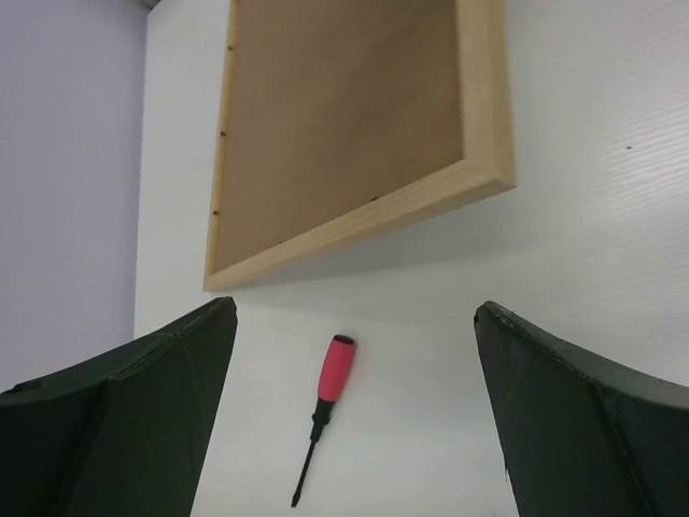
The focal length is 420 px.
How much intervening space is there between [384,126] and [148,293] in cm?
47.4

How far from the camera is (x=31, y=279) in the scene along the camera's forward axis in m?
0.530

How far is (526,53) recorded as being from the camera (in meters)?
0.324

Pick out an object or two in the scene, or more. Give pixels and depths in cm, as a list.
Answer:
- red-handled screwdriver (326,404): 36.3 cm

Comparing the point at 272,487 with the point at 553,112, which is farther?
the point at 272,487

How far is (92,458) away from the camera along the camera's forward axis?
0.071 metres

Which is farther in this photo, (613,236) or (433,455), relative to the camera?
(433,455)

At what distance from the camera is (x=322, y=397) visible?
362 mm

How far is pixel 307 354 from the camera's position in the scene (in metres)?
0.401

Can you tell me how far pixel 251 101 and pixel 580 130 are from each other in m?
0.350

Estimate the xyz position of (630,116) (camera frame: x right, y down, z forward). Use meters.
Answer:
(0.186, -0.094, 0.275)

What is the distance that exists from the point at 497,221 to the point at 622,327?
10.8cm

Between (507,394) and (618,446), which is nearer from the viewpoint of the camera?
(618,446)

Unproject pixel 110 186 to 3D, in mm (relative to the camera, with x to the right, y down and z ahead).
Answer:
(-372, -112, 648)

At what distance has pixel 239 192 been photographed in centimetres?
47.0

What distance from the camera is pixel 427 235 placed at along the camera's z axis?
346mm

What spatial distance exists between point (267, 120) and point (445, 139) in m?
0.279

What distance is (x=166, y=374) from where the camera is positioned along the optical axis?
97 millimetres
